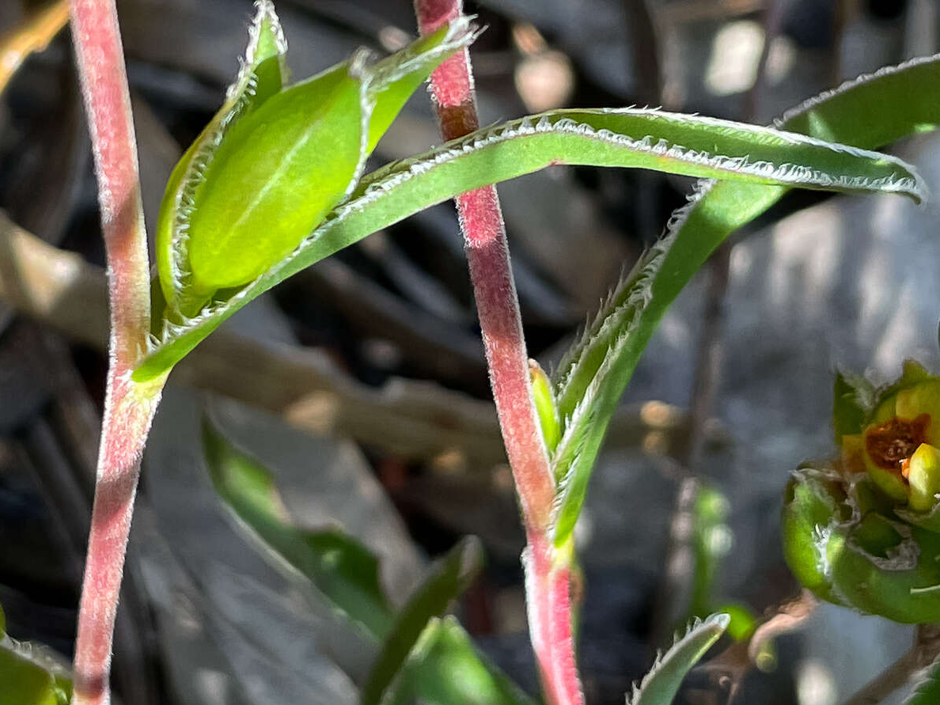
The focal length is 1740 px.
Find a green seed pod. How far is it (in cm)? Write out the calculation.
Location: (279, 161)
Edges: (162, 280), (464, 21)
Size in the image = sqrt((464 - 162)^2 + (280 - 21)^2) = 398 px
True size ≈ 2.1 cm
Depth = focal length * true size / size in the image = 1740 * 2.1 / 398 = 9.2 cm
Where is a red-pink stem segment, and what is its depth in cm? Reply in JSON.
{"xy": [493, 303], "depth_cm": 10.7}
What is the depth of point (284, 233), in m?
0.10
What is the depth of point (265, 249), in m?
0.10
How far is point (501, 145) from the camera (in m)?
0.10
